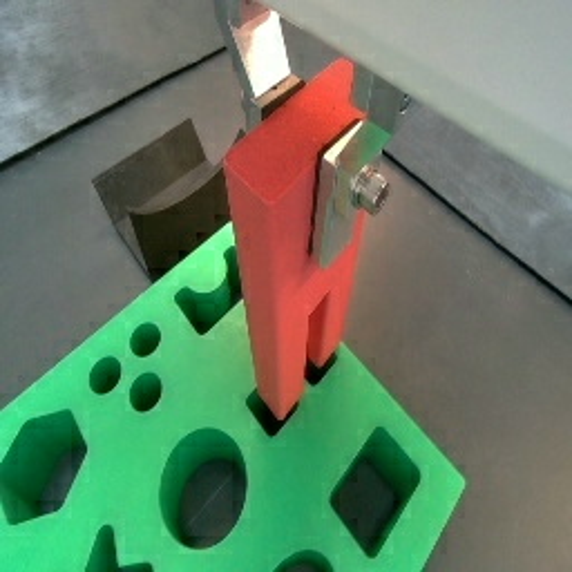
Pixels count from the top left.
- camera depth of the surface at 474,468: 26.8 centimeters
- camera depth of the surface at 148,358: 25.0 centimeters
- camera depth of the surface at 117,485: 21.1 centimeters
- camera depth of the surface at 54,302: 32.9 centimeters
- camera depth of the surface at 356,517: 25.0 centimeters
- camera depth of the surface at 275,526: 20.3 centimeters
